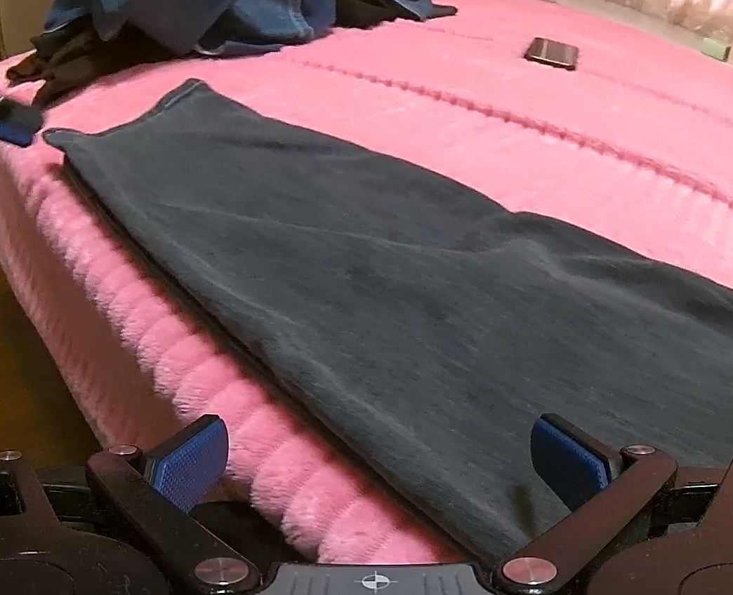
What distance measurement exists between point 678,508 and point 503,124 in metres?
0.389

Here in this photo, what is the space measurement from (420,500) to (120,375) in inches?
6.85

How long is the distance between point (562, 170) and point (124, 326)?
30.5cm

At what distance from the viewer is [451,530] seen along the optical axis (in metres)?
0.146

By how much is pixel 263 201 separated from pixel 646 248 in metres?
0.229

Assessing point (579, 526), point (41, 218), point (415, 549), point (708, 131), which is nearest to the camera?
point (579, 526)

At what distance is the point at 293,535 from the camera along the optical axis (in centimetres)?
16.5

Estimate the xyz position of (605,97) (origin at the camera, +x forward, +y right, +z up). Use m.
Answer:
(0.521, 0.272, 0.230)

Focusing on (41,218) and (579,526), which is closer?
(579,526)

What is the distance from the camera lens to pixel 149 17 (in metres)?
0.465

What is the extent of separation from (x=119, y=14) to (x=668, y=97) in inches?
26.73

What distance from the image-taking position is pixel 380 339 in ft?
0.683

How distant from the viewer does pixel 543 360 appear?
0.205m

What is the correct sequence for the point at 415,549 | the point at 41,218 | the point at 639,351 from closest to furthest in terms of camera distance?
1. the point at 415,549
2. the point at 639,351
3. the point at 41,218

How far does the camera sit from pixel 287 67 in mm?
505

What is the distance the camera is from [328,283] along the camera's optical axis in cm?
23.0

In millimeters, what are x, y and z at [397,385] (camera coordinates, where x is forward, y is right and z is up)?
(192, 11, -33)

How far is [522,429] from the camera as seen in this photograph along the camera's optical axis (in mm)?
180

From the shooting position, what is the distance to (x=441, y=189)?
30.2 centimetres

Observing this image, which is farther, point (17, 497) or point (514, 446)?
point (514, 446)

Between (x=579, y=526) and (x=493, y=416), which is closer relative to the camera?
(x=579, y=526)

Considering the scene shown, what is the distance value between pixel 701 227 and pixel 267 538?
1.101 feet

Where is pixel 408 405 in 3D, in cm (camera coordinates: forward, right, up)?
(18.6, 1.5, -3.9)
